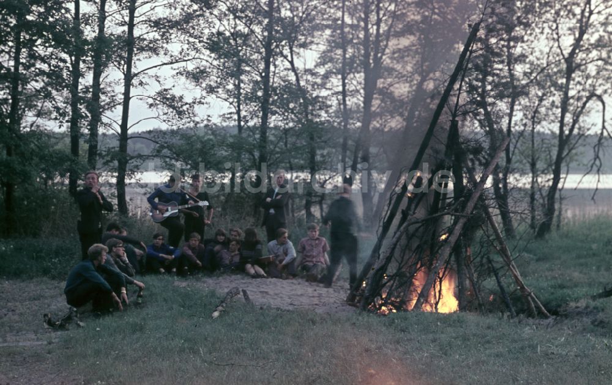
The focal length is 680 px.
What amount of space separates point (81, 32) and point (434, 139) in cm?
831

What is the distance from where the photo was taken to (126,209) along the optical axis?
17375 mm

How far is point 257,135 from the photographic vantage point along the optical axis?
2020cm

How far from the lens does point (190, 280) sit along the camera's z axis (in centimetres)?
1157

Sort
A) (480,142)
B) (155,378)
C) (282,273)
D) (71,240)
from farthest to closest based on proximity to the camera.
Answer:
(71,240) > (282,273) > (480,142) > (155,378)

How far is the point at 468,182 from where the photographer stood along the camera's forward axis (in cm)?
991

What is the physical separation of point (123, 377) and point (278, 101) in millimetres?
14998

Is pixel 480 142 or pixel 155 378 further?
pixel 480 142

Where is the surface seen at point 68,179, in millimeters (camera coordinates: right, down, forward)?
(-5558, -294, 16047)

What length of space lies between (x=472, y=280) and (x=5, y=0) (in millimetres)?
10261

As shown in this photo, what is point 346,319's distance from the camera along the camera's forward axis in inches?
331

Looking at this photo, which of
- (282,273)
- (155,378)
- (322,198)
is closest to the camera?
(155,378)

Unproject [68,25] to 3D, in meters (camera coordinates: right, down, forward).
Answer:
(-4.90, -3.45, 14.12)

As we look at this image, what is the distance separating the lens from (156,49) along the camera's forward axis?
59.3ft

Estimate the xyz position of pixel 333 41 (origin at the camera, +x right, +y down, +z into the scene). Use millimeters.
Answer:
(917, -5078, 23047)

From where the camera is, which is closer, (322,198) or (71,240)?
(71,240)

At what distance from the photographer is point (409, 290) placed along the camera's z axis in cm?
975

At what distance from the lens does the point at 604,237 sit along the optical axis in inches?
706

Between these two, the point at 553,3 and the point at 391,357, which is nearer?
the point at 391,357

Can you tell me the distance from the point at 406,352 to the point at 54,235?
1095 cm

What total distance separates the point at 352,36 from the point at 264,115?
17.4 ft

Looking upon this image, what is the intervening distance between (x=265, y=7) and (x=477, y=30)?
40.0 feet

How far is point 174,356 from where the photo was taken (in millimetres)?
6852
